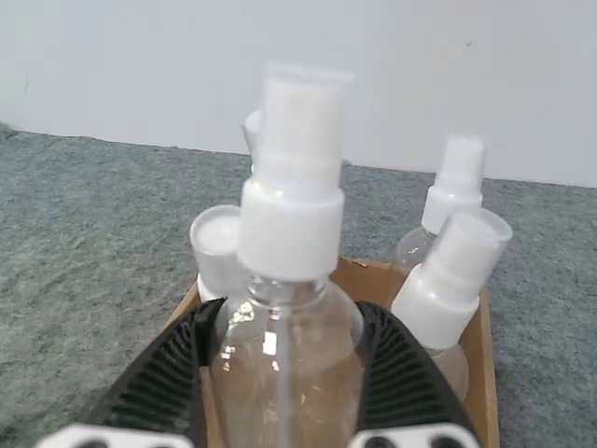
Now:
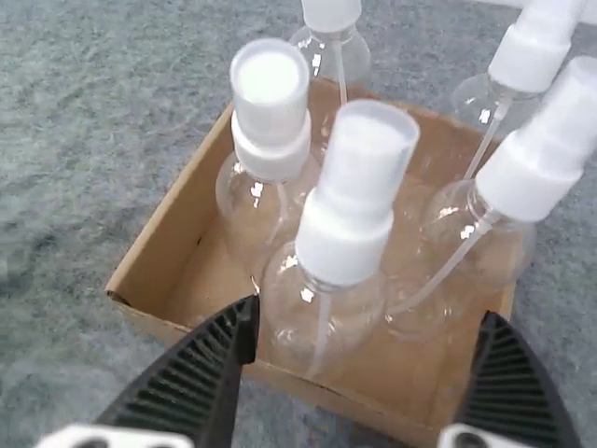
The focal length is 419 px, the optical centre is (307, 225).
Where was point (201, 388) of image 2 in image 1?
on the gripper
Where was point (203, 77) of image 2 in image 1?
[181, 254]
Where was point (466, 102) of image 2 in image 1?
[411, 252]
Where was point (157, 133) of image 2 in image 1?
[134, 310]
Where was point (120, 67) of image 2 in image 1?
[104, 252]
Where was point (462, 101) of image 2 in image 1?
[407, 251]
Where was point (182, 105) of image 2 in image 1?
[160, 280]
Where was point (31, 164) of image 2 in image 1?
[5, 351]
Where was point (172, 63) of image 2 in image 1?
[152, 244]
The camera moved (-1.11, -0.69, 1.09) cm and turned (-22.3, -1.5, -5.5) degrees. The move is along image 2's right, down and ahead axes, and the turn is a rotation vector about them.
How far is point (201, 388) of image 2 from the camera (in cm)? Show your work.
In image 1: it moves with the camera, so can't triangulate
Depth by eye ≈ 8.9 cm
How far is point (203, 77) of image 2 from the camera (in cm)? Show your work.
In image 1: (181, 254)
Lens distortion: small
Corrected for the turn = (181, 254) rotated by (22.3, 1.5, 5.5) degrees = (192, 74)
Shift in x = 192 − 203 = -11 px
Pixels from centre = 192 − 307 = -115 px
Depth = (focal length × move right − pixels from centre × move ahead) ÷ shift = (419 × (-1.11) − (-115) × 1.09) ÷ (-11) = (-465.09 − (-125.35)) ÷ (-11) = -339.74 ÷ (-11) = 30.9 cm
